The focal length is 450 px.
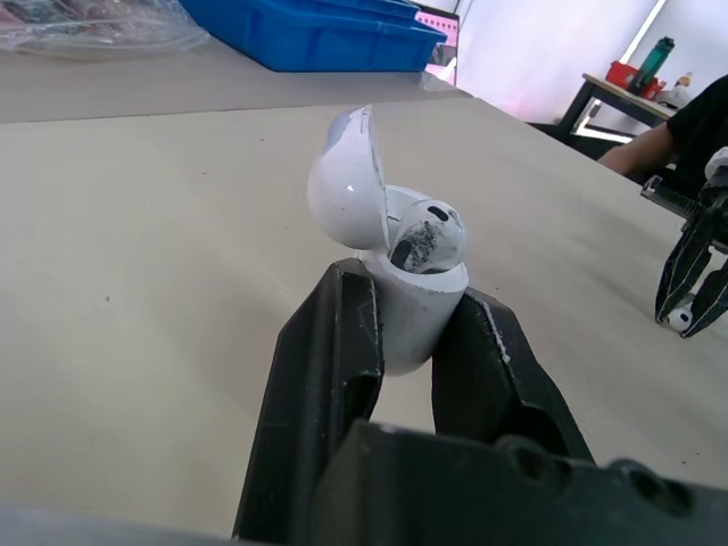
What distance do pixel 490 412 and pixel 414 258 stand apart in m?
0.027

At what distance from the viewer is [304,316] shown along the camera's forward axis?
0.248 ft

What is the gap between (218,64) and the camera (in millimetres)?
417

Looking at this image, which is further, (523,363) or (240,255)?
(240,255)

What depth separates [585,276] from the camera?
32.2cm

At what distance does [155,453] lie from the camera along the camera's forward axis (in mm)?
127

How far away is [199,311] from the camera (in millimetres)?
175

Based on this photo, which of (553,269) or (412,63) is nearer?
(553,269)

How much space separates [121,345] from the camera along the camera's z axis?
155 millimetres

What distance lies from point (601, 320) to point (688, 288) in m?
0.069

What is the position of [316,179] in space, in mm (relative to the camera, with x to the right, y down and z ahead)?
(-8, -15, 73)

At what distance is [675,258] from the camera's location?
0.294 m

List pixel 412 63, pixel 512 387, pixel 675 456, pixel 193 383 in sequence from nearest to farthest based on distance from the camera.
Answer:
pixel 512 387 → pixel 193 383 → pixel 675 456 → pixel 412 63

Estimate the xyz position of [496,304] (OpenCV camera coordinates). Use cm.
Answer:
(2.4, 0.6, 8.1)

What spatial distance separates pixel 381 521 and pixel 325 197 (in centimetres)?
4.7

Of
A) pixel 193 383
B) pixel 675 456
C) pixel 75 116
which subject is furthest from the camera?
pixel 75 116

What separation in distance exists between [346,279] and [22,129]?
0.262 m

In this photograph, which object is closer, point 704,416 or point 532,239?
point 704,416

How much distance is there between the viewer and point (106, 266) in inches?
7.22

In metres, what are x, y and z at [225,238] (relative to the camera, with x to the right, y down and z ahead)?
(-0.068, -0.017, 0.217)

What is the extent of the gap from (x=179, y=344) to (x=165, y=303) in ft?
0.076

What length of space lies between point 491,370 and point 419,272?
0.019 meters

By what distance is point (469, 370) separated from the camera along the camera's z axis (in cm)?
7.6
